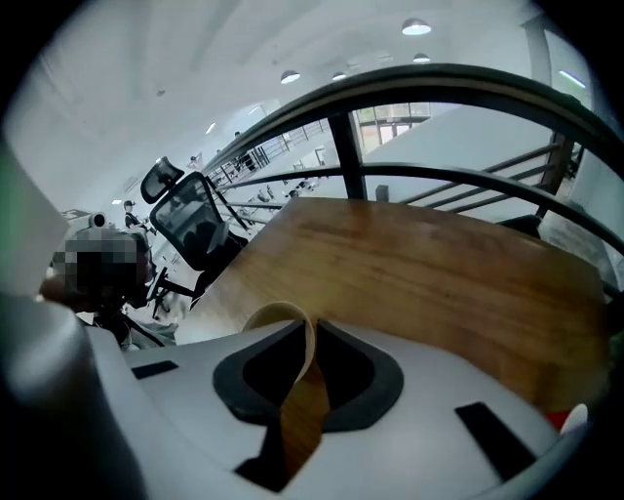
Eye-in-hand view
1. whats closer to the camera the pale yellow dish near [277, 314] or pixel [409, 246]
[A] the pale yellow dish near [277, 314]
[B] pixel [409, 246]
A
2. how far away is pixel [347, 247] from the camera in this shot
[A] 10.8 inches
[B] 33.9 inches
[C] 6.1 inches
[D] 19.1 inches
A
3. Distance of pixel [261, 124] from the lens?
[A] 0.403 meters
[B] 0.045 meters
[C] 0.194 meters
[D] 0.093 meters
A
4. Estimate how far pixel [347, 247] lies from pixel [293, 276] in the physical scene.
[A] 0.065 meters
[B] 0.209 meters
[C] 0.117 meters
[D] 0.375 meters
C
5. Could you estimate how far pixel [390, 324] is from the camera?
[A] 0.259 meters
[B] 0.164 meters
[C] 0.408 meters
B
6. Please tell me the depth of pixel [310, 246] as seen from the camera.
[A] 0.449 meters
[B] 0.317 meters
B
